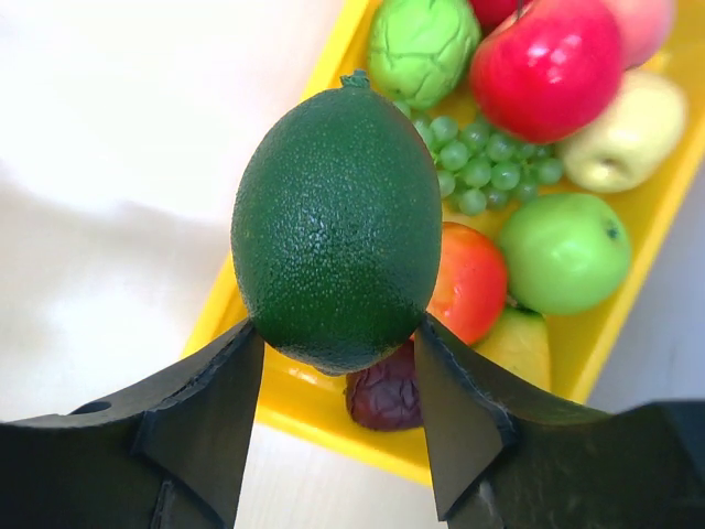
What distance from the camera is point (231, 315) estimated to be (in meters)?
0.255

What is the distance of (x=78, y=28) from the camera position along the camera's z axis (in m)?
0.279

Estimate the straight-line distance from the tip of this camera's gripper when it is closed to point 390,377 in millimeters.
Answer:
128

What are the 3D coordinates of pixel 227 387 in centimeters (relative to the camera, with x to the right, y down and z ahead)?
(-3.0, 2.8, 10.3)

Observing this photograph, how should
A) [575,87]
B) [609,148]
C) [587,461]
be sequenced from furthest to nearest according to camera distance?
[609,148] → [575,87] → [587,461]

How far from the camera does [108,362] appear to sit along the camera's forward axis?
0.299 metres

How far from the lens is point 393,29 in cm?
24.7

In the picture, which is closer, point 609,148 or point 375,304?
point 375,304

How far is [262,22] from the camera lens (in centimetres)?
29.3

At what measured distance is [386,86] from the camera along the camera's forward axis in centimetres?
26.6

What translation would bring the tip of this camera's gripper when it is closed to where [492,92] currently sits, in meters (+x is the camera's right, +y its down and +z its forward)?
(0.081, -0.116, 0.089)

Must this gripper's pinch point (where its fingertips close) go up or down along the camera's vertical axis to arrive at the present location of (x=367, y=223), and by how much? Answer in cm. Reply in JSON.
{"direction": "up", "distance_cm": 3.0}

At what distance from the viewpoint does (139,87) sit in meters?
0.286

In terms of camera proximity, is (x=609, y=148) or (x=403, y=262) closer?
(x=403, y=262)

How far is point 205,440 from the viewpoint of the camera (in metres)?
0.088

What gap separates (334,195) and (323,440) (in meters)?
0.194

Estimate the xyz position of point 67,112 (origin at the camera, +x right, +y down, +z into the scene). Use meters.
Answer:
(-0.188, -0.101, 0.282)

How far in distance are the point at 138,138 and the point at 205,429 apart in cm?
26.1

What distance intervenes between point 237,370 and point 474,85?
21.5 centimetres

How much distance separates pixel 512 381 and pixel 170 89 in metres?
0.291

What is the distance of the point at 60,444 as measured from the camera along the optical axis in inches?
1.82

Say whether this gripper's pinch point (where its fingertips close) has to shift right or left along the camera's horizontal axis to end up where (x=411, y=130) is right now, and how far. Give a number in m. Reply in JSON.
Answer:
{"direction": "right", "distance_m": 0.021}

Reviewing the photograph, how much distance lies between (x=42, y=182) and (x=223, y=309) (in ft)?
0.518

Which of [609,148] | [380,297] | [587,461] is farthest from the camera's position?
[609,148]

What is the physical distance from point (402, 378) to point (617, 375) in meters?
0.179

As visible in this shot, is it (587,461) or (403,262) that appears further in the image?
(403,262)

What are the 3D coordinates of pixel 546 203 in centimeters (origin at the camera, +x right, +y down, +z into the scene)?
(12.1, -4.0, 27.3)
